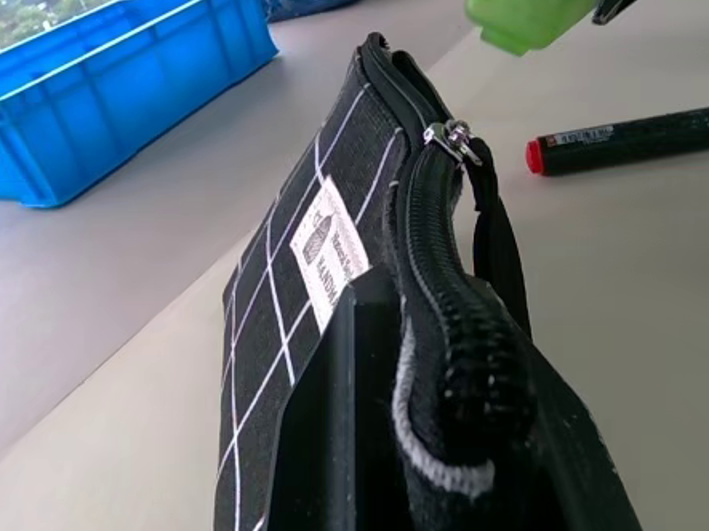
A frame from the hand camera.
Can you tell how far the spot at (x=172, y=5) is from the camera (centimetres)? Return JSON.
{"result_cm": 63.8}
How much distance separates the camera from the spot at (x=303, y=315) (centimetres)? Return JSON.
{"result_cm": 14.8}
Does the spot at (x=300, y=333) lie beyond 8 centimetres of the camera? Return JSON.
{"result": true}
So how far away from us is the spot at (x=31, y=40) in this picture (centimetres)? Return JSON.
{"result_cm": 62.3}
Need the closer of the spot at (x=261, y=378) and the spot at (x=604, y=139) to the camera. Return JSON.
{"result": "spot at (x=261, y=378)"}
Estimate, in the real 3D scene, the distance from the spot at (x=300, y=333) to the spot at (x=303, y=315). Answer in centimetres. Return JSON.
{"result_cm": 0.4}
